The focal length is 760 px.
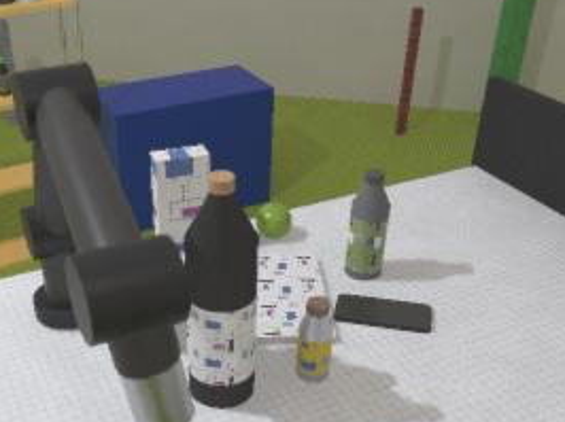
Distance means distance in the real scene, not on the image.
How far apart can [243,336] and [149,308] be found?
340 mm

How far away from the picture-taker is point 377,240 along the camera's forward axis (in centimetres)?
121.2

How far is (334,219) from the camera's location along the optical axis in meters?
1.42

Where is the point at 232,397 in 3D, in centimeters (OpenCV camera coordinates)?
(-6.4, 24.0, 95.9)

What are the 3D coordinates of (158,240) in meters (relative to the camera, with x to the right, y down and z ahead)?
(-0.102, 0.024, 0.620)

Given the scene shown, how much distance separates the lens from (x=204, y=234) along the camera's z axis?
85.7 cm

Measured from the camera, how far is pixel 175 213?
126.3 cm

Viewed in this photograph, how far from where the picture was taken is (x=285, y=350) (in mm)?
1077

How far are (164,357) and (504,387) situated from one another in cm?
58.0

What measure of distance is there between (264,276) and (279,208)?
0.16 metres

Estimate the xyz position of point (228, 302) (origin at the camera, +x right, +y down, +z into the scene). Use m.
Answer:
(-0.064, 0.107, 0.885)

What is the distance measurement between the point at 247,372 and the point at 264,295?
228mm

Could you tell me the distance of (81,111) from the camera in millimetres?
811

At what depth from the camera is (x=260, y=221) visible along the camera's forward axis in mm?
1328

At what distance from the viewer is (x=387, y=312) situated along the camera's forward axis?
1157 mm

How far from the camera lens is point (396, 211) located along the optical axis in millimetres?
1459
